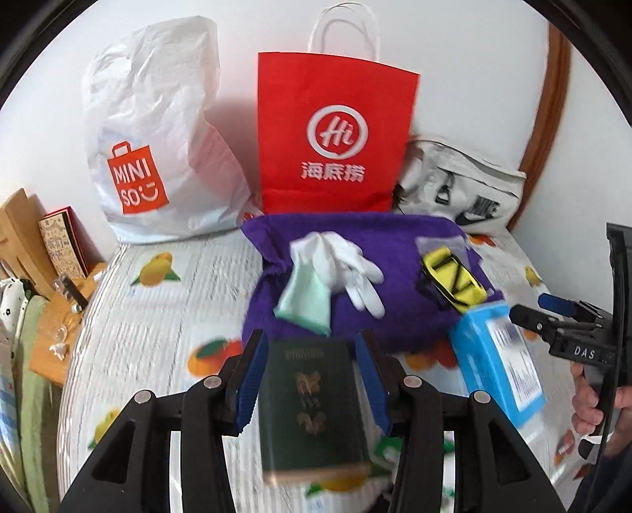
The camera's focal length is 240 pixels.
The purple towel near (395, 263) is how far from the camera?
a) 13.8 in
b) 25.4 in
a
Determine whether the red Haidilao bag near (336, 133) is positioned farther from the camera than the surface at (334, 97).
a) No
b) Yes
b
Which of these two is further from the camera: the surface at (420, 304), the surface at (303, 374)?
a) the surface at (420, 304)
b) the surface at (303, 374)
a
Tell me how far into the scene the surface at (483, 206) sits, measured from the camera.
a) 7.8 in
b) 15.2 in
b
How far is the surface at (334, 97) from the surface at (483, 206)?
a) 6.5 in
b) 13.9 in
b
How far from the surface at (504, 366) is the purple towel near (395, 263)?
a) 8.5 in
b) 4.8 in
a
